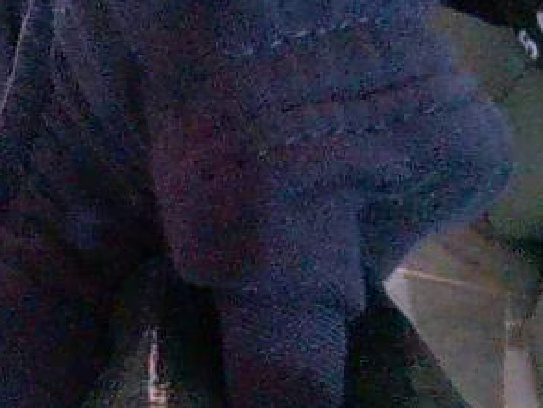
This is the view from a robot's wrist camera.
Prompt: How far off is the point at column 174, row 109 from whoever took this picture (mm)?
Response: 71 millimeters.

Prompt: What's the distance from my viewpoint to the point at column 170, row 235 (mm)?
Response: 69 millimeters.

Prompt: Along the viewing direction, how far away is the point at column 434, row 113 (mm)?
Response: 74 millimeters.

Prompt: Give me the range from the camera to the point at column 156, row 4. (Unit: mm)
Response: 72 millimeters.

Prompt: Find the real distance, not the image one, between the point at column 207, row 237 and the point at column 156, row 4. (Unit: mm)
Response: 24 millimeters.

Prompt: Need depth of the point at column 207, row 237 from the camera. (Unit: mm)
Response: 66 millimeters.

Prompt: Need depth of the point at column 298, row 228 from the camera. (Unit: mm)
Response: 66 millimeters.

